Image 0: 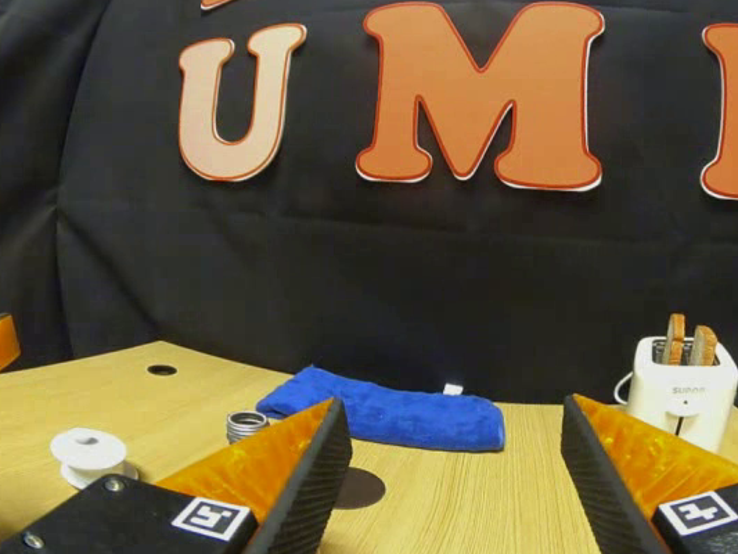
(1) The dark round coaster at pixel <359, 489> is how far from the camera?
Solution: 44.6 cm
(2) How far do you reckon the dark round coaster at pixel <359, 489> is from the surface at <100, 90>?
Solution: 107.6 cm
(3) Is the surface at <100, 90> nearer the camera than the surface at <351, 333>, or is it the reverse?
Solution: the surface at <351, 333>
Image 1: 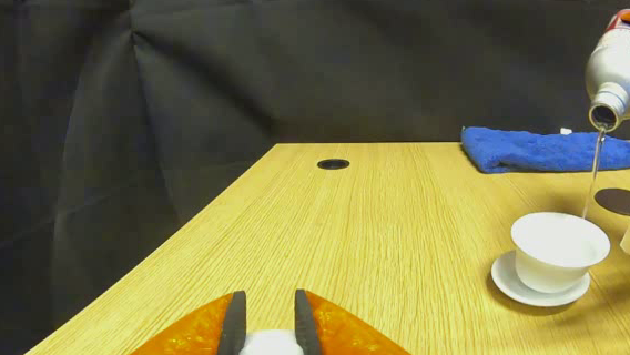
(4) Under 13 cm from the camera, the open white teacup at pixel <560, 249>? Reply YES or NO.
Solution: NO
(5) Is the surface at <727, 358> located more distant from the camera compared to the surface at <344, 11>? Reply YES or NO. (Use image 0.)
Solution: NO
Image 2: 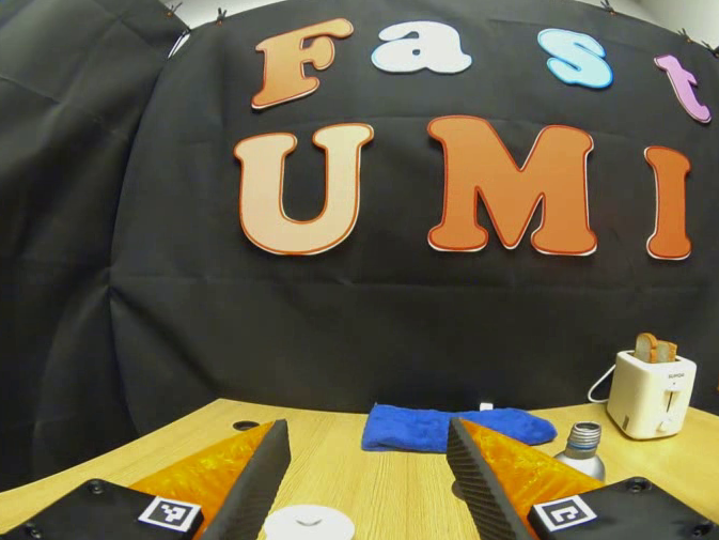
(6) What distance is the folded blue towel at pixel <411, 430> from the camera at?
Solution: 54.9 cm
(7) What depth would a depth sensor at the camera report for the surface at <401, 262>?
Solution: 67.5 cm
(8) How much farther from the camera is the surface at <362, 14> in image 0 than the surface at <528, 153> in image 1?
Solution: 8.3 cm
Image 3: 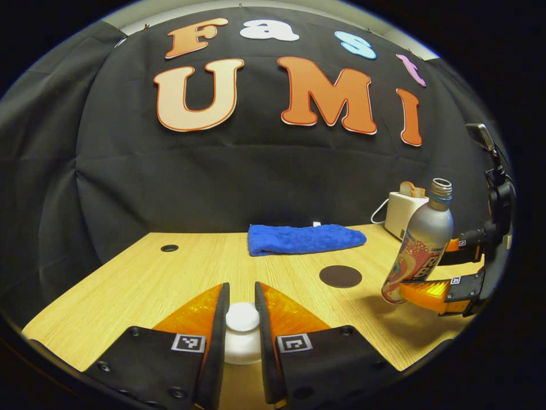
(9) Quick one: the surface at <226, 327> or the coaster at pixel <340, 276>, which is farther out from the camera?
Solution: the coaster at pixel <340, 276>
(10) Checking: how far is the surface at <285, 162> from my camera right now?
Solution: 57.8 cm
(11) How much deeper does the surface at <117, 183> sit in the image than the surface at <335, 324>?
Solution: 25.0 cm
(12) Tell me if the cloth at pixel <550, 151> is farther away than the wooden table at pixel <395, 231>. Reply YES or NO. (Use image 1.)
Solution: YES
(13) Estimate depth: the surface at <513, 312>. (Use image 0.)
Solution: 60.1 cm
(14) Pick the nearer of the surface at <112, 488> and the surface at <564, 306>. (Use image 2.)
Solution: the surface at <112, 488>
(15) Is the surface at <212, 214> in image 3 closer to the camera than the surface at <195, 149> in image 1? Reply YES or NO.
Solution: YES
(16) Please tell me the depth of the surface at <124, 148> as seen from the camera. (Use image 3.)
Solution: 44.3 cm
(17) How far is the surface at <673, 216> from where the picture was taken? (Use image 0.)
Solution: 47.4 cm
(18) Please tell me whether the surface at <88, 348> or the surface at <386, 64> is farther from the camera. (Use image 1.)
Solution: the surface at <386, 64>
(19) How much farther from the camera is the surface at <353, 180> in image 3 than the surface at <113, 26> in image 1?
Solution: 11.3 cm
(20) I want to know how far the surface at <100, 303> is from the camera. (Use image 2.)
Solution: 63.5 cm
